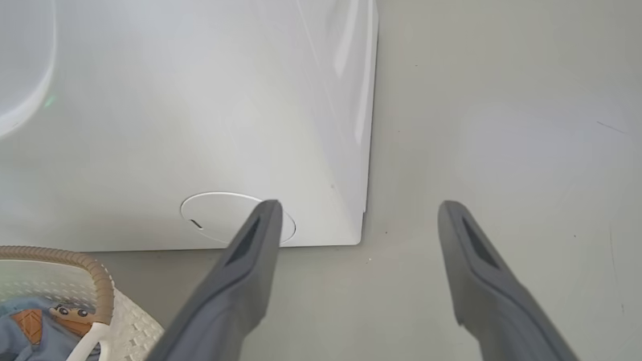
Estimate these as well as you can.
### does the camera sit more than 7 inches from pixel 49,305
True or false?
true

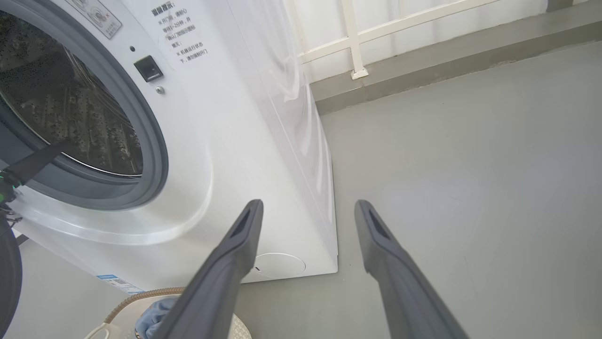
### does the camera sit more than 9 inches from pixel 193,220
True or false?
true

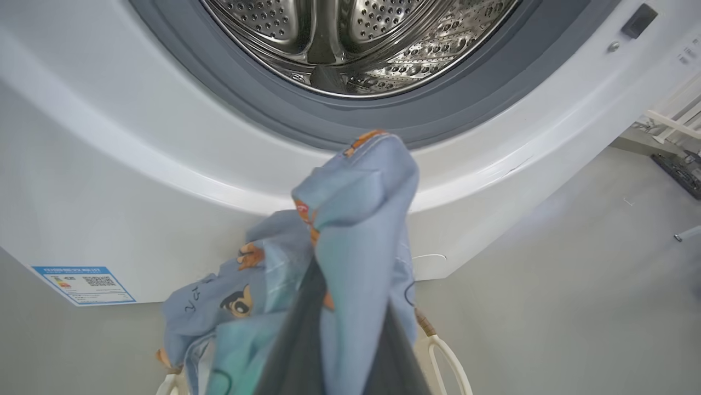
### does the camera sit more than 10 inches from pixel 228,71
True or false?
false

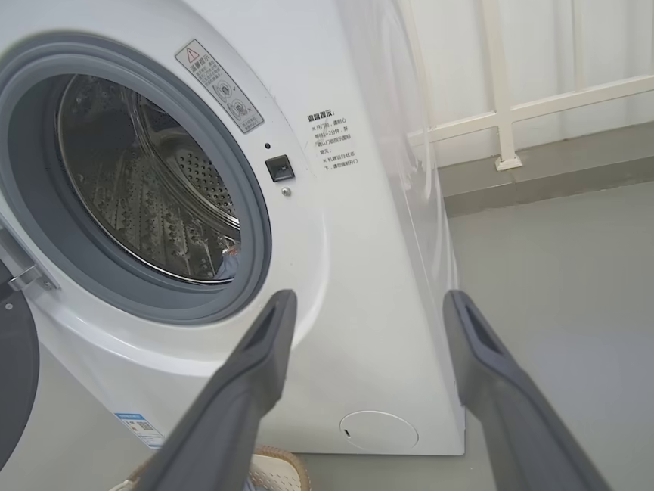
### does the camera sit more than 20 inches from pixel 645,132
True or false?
true

